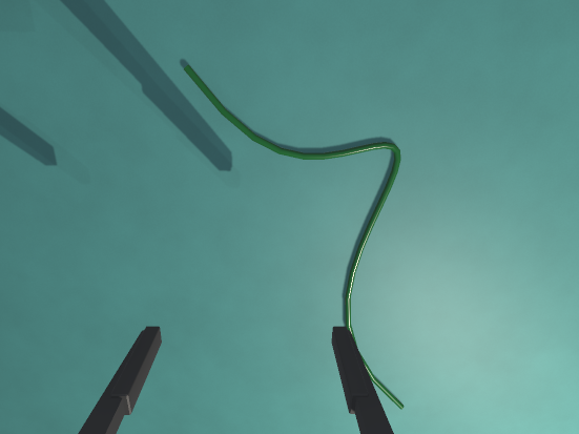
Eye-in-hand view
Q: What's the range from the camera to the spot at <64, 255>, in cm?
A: about 23.1 cm
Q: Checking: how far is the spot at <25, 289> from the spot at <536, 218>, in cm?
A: about 35.1 cm
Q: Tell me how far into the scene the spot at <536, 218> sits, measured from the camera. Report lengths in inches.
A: about 9.2 in
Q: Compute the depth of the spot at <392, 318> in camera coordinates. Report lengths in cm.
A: about 25.6 cm
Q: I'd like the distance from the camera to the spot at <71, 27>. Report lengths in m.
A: about 0.187 m
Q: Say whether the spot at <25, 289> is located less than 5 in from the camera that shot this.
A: no
